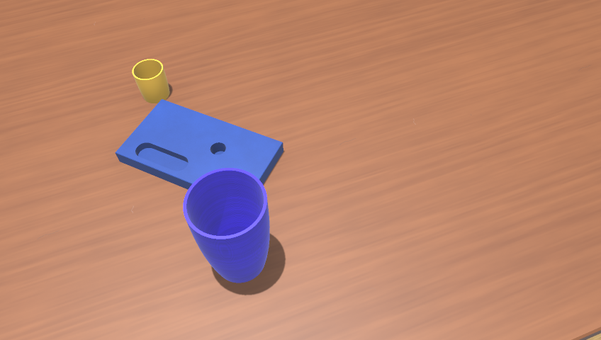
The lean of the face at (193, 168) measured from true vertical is 90°.
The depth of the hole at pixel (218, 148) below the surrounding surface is 0.6 inches.
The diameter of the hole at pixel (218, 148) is 0.6 inches.
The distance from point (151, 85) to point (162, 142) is 2.9 inches.
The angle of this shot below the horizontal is 54°.
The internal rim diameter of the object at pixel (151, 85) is 1.2 inches.
